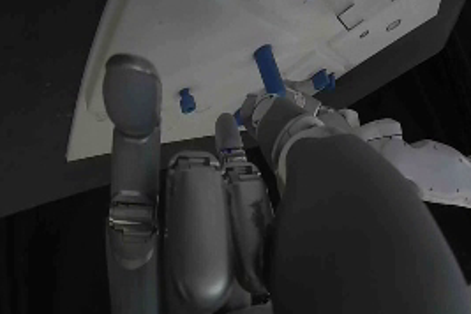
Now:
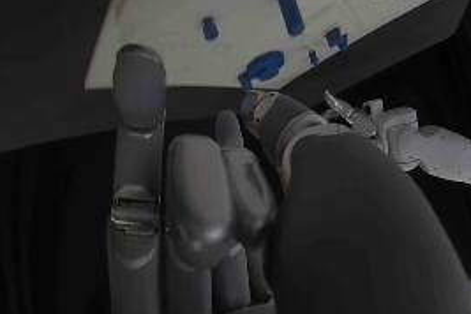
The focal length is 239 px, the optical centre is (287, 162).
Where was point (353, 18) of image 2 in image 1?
[339, 57]
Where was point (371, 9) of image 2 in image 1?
[356, 47]
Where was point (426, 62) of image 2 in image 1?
[414, 75]
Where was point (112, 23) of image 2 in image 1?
[83, 108]
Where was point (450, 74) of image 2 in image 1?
[440, 84]
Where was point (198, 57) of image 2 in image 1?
[177, 121]
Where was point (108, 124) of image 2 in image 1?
[94, 183]
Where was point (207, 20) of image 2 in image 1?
[183, 91]
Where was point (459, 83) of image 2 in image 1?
[449, 92]
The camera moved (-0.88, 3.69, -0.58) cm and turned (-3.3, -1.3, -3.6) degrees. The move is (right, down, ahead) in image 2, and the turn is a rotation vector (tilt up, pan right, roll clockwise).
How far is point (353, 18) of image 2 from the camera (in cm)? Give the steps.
In image 1: (339, 57)
Lens distortion: too large to triangulate
Depth ≈ 30.9 cm
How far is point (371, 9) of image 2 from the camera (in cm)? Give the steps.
In image 1: (356, 47)
Lens distortion: too large to triangulate
Depth ≈ 30.0 cm
